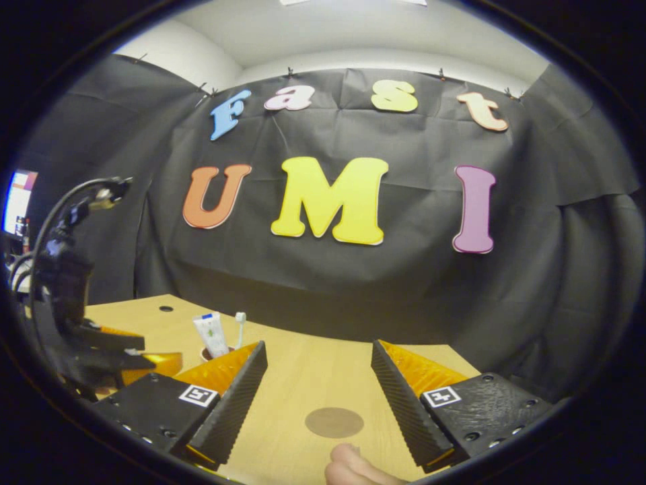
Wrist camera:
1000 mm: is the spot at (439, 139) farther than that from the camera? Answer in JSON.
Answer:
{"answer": false}
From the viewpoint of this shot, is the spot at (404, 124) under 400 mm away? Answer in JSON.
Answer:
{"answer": false}
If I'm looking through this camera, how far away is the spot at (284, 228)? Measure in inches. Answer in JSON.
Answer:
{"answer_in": 27.3}
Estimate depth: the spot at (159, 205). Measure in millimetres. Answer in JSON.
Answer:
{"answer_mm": 804}
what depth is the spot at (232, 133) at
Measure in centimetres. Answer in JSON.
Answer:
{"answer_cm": 81.4}
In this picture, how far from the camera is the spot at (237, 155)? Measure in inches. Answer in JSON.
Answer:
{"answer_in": 31.1}
